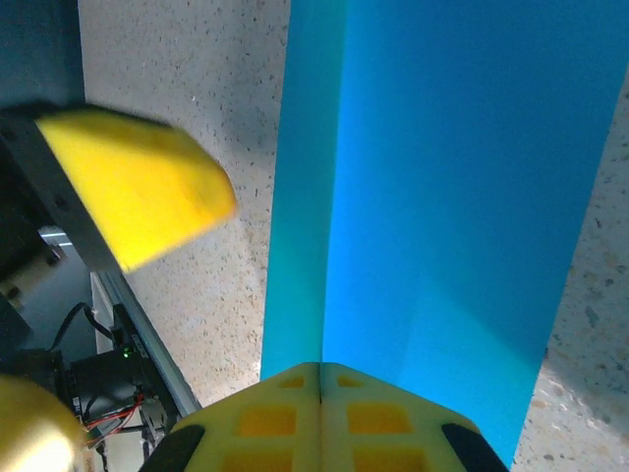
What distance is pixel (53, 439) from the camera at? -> Depth: 5.5 cm.
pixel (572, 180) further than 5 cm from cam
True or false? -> True
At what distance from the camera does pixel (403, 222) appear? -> Looks like 9.7 cm.
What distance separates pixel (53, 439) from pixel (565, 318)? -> Around 10.3 cm, point to point.
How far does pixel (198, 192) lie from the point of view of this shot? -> Roughly 12.0 cm.
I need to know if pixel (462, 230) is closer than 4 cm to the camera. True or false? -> False
